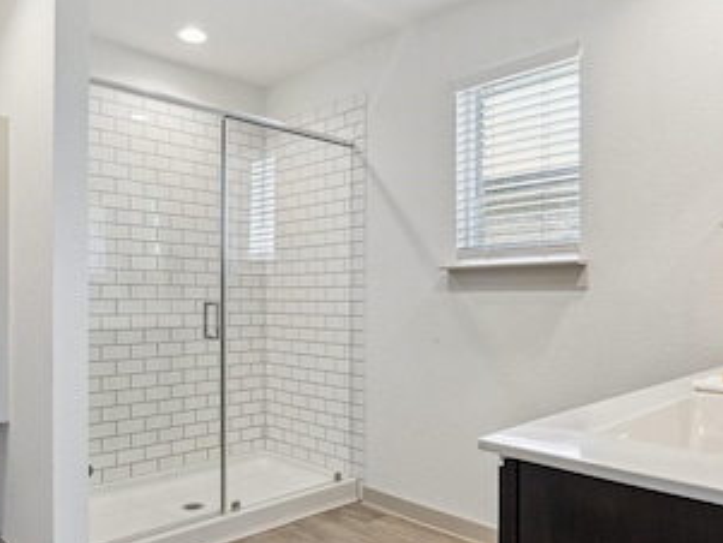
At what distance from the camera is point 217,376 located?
3382mm

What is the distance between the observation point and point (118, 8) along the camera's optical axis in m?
3.08

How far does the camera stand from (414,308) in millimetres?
3233

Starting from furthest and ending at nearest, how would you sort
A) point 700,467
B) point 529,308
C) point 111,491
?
point 111,491
point 529,308
point 700,467

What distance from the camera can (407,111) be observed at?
3.31 metres

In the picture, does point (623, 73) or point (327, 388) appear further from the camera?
point (327, 388)

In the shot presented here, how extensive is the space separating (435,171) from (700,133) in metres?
1.17

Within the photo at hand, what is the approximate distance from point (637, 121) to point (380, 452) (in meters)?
2.03

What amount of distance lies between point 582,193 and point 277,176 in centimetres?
171

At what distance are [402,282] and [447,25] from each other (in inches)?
50.9

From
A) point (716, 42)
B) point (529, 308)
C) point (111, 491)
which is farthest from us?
point (111, 491)

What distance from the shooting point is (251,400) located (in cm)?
368

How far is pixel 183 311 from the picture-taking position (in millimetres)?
3395

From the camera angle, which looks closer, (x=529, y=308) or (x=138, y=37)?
(x=529, y=308)

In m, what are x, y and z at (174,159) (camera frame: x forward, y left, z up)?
(3.36, 1.03, 0.60)

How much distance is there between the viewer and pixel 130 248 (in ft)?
10.8

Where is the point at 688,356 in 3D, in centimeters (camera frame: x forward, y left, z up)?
(233, -116, -31)

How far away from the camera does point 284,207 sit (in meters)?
3.64

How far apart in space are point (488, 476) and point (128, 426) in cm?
189

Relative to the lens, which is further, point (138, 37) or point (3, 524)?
point (138, 37)

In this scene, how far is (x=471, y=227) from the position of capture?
3032mm

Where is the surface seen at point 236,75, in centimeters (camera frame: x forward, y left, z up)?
(404, 82, 126)

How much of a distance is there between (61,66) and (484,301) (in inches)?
78.9
